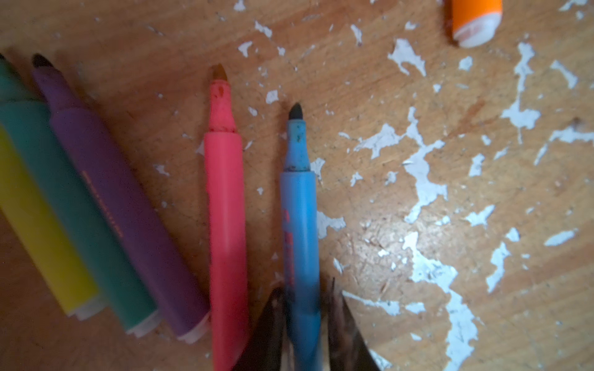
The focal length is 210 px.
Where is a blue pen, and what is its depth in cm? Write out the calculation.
Location: (298, 176)
Edge pixels: (284, 238), (317, 236)
Size in pixels = √((317 - 284)² + (238 - 236)²) = 33 px
Actual size ≈ 1.3 cm
Depth = focal length · actual size / size in pixels = 210 · 1.3 / 33 = 8.3 cm
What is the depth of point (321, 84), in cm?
9.4
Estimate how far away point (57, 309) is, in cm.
9.5
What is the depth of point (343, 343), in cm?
6.2
